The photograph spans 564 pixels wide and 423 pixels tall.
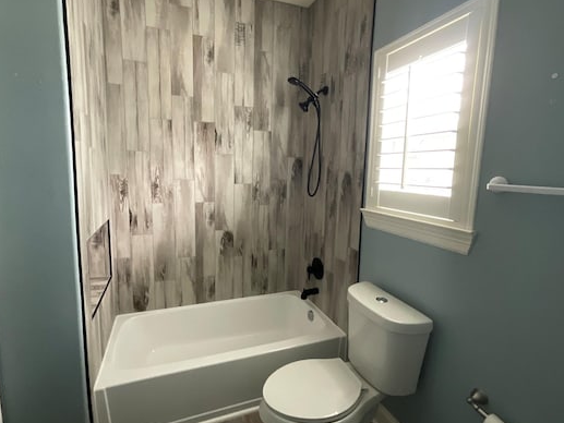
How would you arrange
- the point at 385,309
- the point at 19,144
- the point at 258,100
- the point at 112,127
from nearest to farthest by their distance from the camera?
the point at 19,144
the point at 385,309
the point at 112,127
the point at 258,100

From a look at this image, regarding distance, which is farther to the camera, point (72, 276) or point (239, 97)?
point (239, 97)

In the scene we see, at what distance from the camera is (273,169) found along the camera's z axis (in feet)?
7.54

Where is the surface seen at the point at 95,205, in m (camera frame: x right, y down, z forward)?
(-0.97, -0.03, 1.46)

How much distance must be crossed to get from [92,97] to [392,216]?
1631mm

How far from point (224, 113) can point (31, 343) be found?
5.51 feet

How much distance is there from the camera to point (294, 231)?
2449mm

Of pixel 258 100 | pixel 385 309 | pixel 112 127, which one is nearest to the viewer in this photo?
pixel 385 309

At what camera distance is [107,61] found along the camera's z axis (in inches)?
69.4

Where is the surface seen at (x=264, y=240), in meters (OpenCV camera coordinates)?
(-0.15, 0.23, 2.38)

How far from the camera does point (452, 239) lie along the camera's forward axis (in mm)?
1176

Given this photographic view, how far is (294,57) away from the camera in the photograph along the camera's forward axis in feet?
7.29

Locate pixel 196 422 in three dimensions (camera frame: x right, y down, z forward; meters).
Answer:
(-0.46, 1.14, 1.58)

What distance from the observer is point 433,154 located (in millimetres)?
1246

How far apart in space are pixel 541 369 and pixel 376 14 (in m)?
1.66

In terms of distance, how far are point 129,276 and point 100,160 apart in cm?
86

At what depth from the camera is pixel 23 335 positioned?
45.3 inches

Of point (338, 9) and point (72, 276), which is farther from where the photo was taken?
point (338, 9)

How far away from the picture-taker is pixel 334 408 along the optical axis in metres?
1.20

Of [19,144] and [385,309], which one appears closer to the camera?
[19,144]

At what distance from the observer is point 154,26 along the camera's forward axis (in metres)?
1.84

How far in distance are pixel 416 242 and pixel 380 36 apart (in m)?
1.07

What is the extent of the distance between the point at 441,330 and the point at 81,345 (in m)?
1.54
